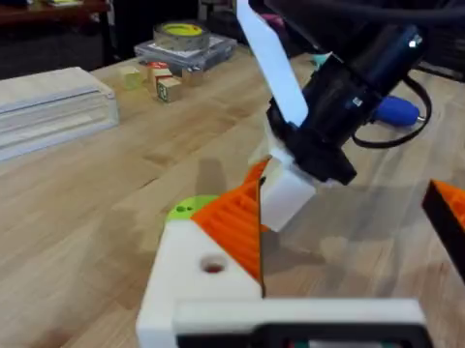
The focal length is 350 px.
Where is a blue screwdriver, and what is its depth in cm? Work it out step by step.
Position in the image: (394, 109)
Opposite edges: (393, 125), (401, 98)
Size in pixels = √((401 − 393)² + (125 − 98)²) = 28 px
Physical size ≈ 4.7 cm
Distance = focal length × physical size ÷ size in pixels = 350 × 4.7 ÷ 28 = 58.8 cm
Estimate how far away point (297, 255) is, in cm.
36.4
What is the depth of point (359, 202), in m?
0.445
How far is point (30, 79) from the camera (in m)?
0.490
